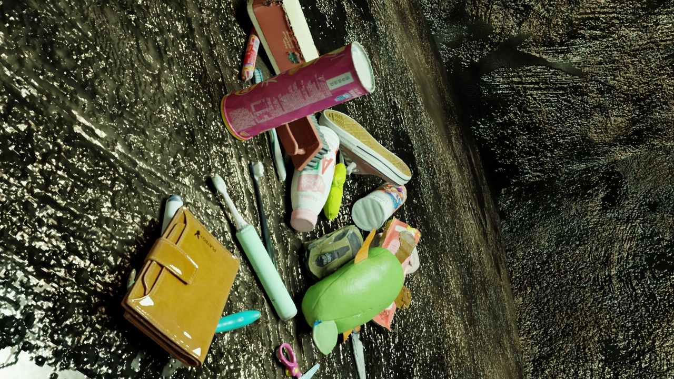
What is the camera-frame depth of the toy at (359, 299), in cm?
77.5
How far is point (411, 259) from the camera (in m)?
1.093
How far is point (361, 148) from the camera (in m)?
0.967
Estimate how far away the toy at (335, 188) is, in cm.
87.0
